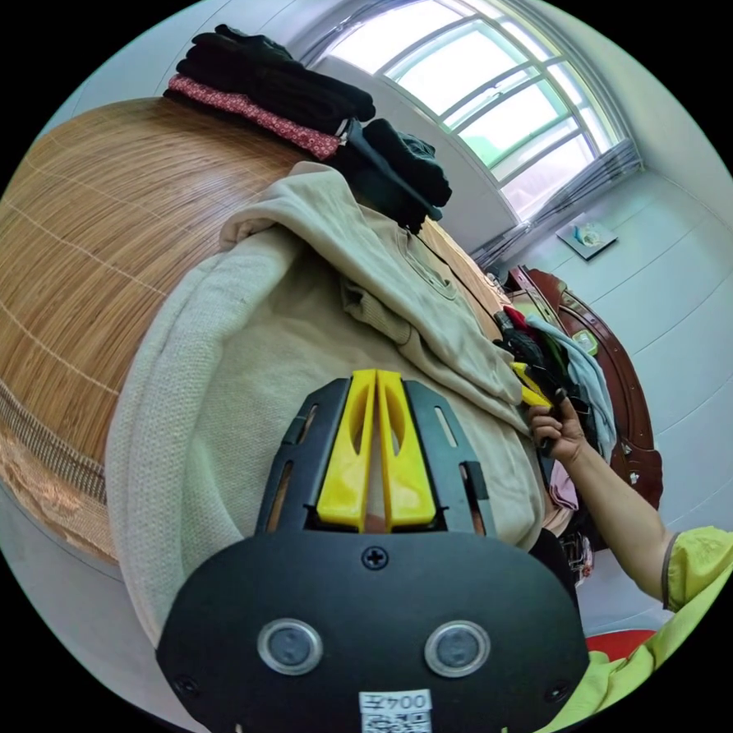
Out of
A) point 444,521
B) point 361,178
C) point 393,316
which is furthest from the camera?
point 361,178

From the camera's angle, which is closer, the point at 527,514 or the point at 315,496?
the point at 315,496

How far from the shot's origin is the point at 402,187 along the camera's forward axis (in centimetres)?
54.7

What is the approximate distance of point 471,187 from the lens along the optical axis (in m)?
1.89

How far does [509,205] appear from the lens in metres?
1.98

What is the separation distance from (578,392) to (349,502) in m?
1.03

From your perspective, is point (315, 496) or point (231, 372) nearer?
point (315, 496)

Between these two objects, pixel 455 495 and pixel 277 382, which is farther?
pixel 277 382

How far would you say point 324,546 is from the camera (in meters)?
0.05

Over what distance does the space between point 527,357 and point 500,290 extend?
1561 millimetres

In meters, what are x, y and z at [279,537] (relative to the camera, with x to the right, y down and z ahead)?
(-0.023, 0.043, 0.047)

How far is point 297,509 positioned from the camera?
59 millimetres

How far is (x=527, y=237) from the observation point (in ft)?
7.04

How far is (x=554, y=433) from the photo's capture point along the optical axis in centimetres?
34.9

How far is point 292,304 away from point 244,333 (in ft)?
0.18

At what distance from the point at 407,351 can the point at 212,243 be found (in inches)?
8.86

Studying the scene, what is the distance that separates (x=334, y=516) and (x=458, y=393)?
28.6cm

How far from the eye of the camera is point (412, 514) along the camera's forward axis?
0.06 meters

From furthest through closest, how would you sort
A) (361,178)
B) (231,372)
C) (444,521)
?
(361,178) > (231,372) > (444,521)

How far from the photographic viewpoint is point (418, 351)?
0.25 metres

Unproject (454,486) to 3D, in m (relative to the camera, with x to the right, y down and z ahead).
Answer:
(0.029, 0.039, 0.066)

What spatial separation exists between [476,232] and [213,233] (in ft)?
9.68

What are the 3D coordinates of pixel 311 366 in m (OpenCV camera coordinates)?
(-0.040, 0.000, 0.166)
